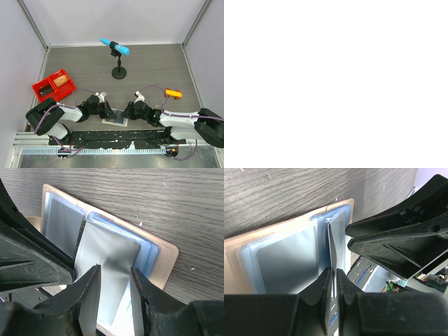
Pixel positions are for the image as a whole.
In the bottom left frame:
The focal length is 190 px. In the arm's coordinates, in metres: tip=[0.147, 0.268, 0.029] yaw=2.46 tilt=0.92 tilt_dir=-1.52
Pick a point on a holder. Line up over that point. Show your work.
Holder: at (165, 259)
Where the gripper would land: (122, 268)
Gap right in the picture ≈ 0.034 m
Gap up in the picture ≈ 0.014 m
Picture right, in the arm's axes = (cos(yaw), sin(yaw)) = (cos(2.46), sin(2.46)) = (-0.777, 0.630)
Picture up, in the arm's axes = (-sin(yaw), cos(yaw)) = (-0.630, -0.777)
Move = gap right × picture right + gap up × picture up = 0.034 × (-0.777, 0.630) + 0.014 × (-0.630, -0.777) = (-0.035, 0.011) m
New position = tip + move = (0.147, 0.268) + (-0.035, 0.011) = (0.112, 0.279) m
Length of the move = √((-0.035)² + 0.011²) = 0.037 m
Lined up to begin with (within 0.02 m)? 0.037 ≥ 0.02, so no
